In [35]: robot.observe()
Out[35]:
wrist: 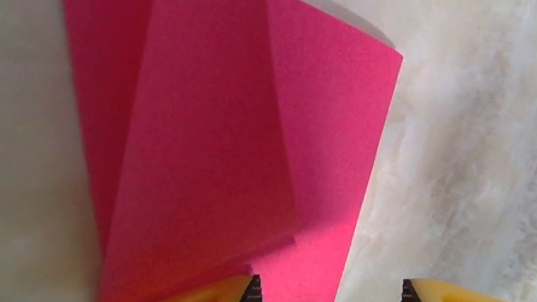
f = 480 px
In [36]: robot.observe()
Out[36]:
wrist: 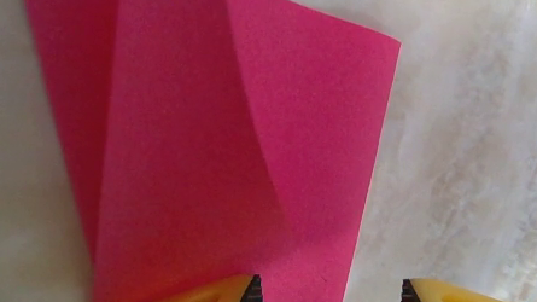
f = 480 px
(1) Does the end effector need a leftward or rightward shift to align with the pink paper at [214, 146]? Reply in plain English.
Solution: To bring the tool in line with the pink paper at [214, 146], nudge it left.
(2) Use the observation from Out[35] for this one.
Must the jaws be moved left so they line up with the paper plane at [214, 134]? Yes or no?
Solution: Yes.
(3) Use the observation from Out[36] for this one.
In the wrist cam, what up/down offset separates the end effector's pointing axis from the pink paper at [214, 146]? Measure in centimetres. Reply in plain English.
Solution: According to the wrist camera, the pink paper at [214, 146] sits relative to the claw's center line at 3.4 cm up.
